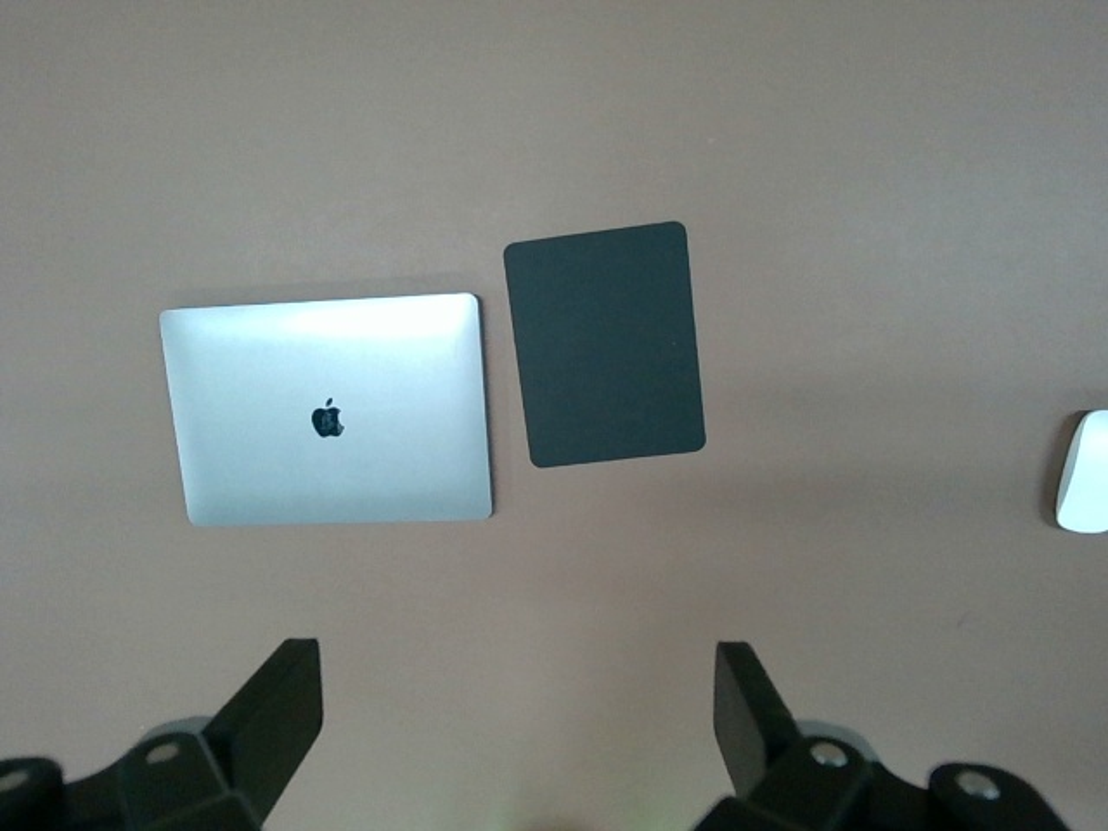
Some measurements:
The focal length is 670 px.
Locate the silver laptop first; is the white mouse on its left or right side in the image?
Answer: Right
Does the silver laptop come in narrower than 10 centimetres? Yes or no?
Answer: No
